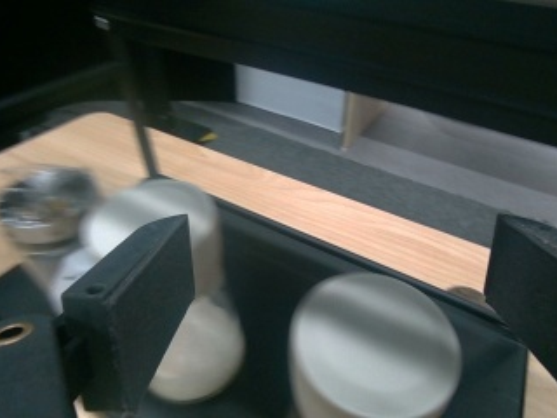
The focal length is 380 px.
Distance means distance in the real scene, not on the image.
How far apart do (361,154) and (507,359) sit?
1.537m

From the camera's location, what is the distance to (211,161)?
478mm

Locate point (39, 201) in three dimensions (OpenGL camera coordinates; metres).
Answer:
(-0.132, 0.004, -0.219)

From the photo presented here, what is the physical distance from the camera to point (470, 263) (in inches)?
13.55

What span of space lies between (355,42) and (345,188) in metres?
1.356

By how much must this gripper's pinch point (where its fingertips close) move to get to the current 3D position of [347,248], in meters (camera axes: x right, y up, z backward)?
(0.049, -0.029, -0.249)

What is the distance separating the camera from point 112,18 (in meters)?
0.286

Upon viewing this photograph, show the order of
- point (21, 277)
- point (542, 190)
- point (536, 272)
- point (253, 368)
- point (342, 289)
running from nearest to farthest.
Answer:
point (536, 272) < point (342, 289) < point (253, 368) < point (21, 277) < point (542, 190)

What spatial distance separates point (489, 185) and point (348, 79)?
5.213ft

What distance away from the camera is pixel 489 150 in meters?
1.768

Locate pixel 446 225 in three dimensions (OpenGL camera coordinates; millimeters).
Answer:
(630, -62, -1368)

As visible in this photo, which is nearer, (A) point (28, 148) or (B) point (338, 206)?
(B) point (338, 206)

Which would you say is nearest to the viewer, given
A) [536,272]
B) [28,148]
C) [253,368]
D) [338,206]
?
[536,272]

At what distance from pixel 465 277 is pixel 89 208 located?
305mm

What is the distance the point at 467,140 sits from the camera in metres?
1.833

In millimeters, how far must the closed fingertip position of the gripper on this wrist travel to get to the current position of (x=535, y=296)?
52

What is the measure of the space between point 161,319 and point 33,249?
182 mm

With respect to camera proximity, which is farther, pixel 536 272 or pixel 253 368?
pixel 253 368

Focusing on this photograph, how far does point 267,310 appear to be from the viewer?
29.3cm

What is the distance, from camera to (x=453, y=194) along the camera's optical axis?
59.50 inches

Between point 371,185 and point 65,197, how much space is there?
1.431 metres

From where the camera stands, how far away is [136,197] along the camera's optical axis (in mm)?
176

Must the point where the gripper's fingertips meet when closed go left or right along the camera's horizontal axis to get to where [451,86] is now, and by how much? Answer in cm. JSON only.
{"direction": "right", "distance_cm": 7.4}

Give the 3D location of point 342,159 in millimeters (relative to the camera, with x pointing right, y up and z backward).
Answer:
(292, 225, -1705)

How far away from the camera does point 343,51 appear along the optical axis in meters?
0.213

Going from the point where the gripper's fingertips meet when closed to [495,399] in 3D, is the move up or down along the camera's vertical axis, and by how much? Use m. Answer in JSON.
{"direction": "down", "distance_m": 0.120}

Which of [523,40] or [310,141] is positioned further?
[310,141]
